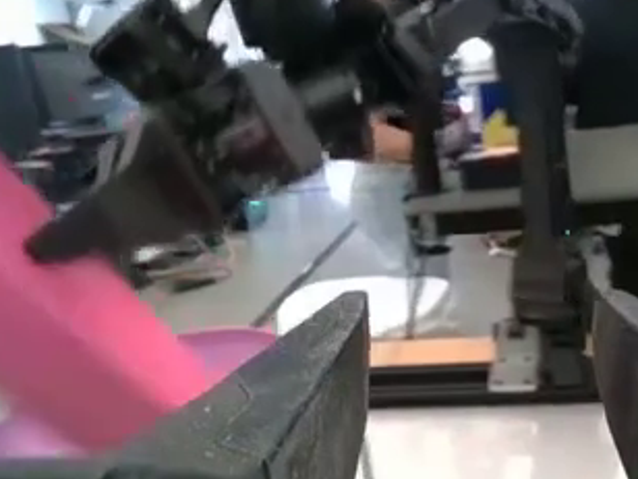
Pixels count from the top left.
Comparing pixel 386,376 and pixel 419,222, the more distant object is pixel 419,222.
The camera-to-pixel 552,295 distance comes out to 679 mm.
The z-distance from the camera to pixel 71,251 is 332 mm.
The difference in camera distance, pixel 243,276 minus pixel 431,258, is 2662 mm.
